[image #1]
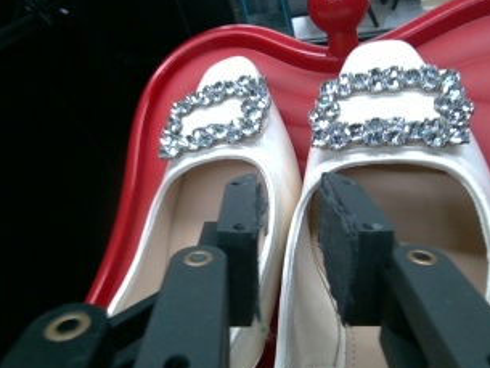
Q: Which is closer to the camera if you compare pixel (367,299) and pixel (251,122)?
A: pixel (367,299)
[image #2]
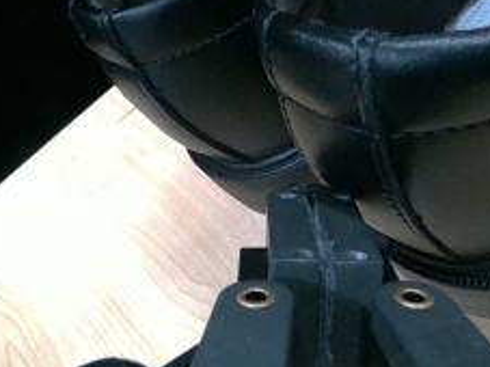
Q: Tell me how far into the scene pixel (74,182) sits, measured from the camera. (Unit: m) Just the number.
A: 0.456
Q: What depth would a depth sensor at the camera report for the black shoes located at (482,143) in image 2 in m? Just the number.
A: 0.081
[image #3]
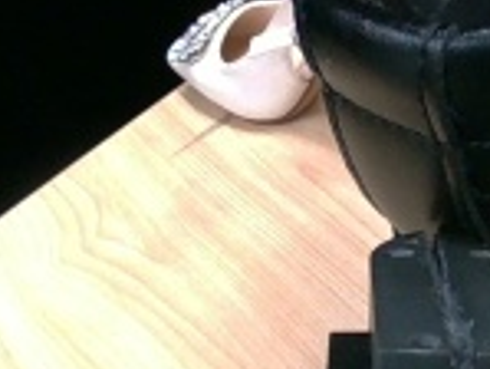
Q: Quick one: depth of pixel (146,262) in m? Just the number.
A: 0.399
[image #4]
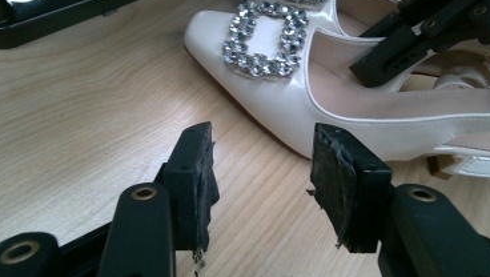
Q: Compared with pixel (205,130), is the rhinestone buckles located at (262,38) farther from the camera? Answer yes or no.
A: Yes
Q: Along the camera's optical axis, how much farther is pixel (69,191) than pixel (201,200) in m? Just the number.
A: 0.047
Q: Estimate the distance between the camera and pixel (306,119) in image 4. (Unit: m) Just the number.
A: 0.155
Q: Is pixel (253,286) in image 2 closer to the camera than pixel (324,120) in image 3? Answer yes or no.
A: Yes
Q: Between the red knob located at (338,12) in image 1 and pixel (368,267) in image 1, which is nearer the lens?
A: pixel (368,267) in image 1
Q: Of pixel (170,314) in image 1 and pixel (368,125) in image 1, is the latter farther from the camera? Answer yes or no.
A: Yes
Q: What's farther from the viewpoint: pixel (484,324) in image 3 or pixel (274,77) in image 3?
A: pixel (274,77) in image 3
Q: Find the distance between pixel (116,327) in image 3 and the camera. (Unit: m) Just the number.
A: 0.371
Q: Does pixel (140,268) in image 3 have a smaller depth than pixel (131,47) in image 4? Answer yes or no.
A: No
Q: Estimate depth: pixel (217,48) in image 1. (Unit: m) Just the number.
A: 0.236
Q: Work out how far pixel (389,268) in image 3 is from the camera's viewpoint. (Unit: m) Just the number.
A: 0.100
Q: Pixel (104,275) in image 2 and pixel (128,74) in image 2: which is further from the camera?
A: pixel (104,275) in image 2
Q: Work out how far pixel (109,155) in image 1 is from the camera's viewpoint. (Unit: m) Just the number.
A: 1.339
